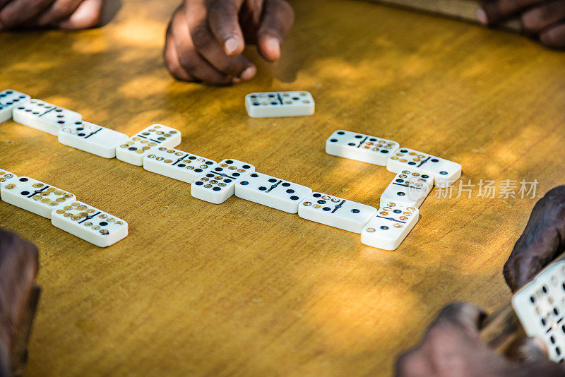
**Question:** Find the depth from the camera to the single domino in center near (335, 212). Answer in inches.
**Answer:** It's 23.5 inches away.

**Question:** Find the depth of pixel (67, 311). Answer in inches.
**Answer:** It's 20.5 inches away.

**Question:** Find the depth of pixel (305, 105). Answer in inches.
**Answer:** It's 28.7 inches away.

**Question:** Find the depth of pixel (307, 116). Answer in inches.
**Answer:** It's 28.9 inches away.

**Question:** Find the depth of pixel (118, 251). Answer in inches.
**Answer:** It's 22.4 inches away.

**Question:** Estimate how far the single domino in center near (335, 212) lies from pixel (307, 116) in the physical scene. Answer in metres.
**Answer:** Estimated: 0.154 metres.

